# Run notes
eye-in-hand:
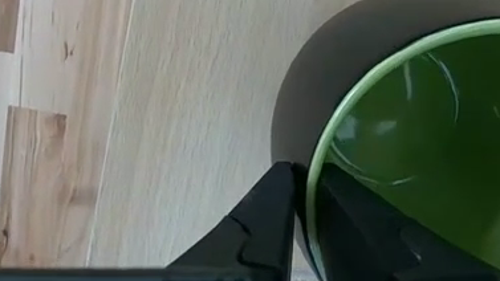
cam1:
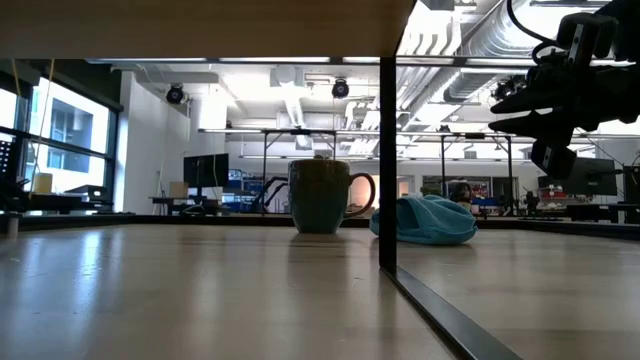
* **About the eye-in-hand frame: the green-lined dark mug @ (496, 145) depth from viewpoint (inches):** 6
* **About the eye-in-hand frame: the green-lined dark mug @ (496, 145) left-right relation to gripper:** right
